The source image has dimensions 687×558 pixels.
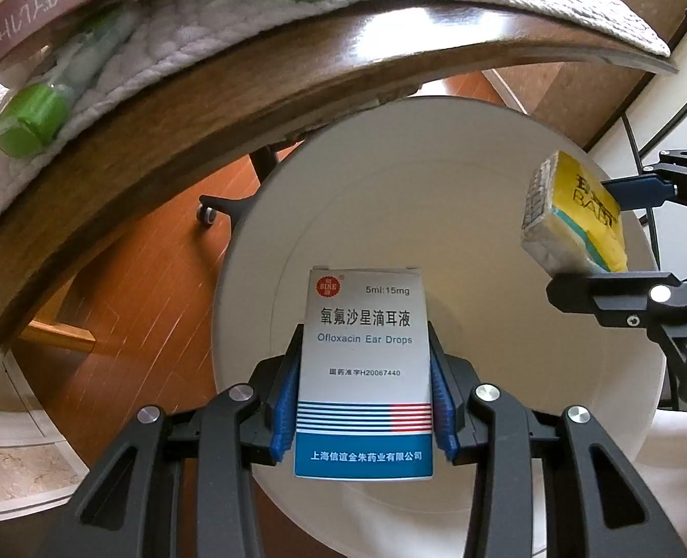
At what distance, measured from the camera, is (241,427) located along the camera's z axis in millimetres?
72

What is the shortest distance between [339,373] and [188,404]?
2.996ft

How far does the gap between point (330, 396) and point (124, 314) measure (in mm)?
1035

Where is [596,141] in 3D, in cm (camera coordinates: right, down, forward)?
(114.2, -61.0, 98.4)

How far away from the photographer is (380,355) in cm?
10.1

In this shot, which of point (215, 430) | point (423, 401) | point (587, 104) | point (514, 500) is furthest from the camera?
point (587, 104)

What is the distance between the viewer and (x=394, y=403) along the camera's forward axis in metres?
0.093

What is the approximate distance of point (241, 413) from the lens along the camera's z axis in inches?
2.91

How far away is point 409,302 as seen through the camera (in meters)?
0.112

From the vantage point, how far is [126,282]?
0.861 metres

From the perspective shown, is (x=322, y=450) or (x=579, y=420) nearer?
(x=579, y=420)

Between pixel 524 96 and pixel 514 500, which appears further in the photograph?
pixel 524 96

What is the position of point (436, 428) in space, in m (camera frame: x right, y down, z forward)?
(0.027, 0.046, 0.086)

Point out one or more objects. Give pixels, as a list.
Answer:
- maroon box (61, 2)
- white round bin (467, 232)

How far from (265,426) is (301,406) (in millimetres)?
20

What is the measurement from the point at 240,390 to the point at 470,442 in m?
0.063

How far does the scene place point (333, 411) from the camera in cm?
9.1

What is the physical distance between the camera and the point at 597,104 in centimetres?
81.9
